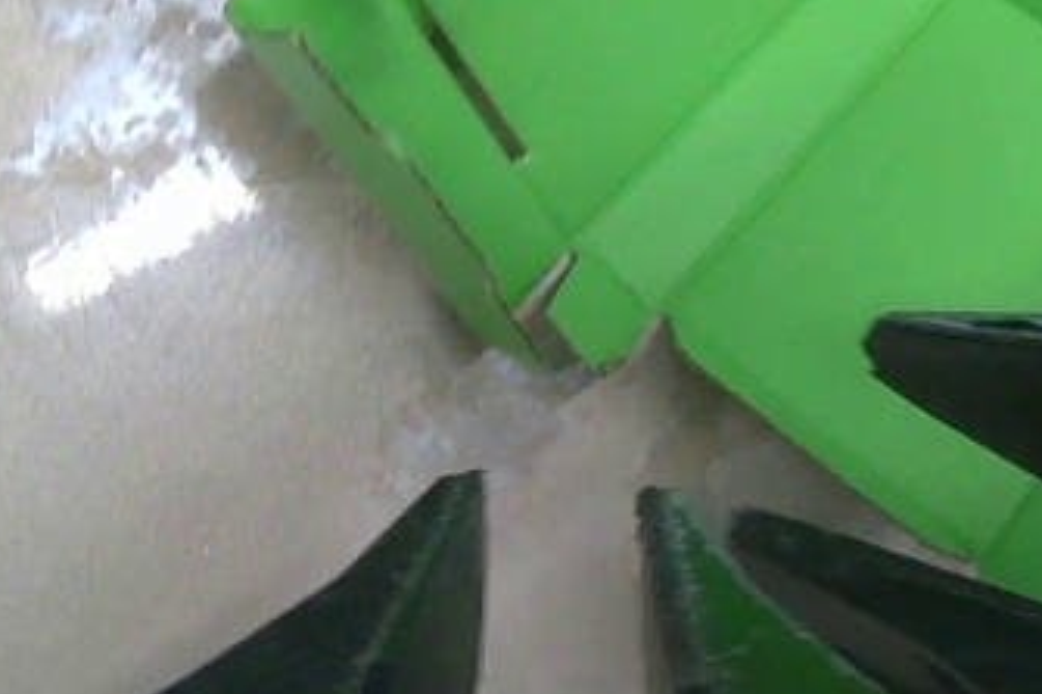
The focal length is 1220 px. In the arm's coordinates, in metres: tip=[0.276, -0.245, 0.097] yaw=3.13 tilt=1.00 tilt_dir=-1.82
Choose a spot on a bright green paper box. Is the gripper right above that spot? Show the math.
Bright green paper box: pixel (651, 29)
Spot straight below the gripper: (417, 486)
Gap right in the picture ≈ 0.043 m
Gap up in the picture ≈ 0.092 m
Picture right, in the arm's axes = (cos(yaw), sin(yaw)) = (cos(3.13), sin(3.13)) = (-1.000, 0.012)
Picture up, in the arm's axes = (-sin(yaw), cos(yaw)) = (-0.012, -1.000)
Move = gap right * picture right + gap up * picture up = 0.043 * (-1.000, 0.012) + 0.092 * (-0.012, -1.000) = (-0.044, -0.091) m
New position = tip + move = (0.276, -0.245) + (-0.044, -0.091) = (0.232, -0.336) m
Distance to move = sqrt((-0.044)^2 + (-0.091)^2) = 0.101 m
Lined up (within 0.02 m)? 0.101 >= 0.02, so no
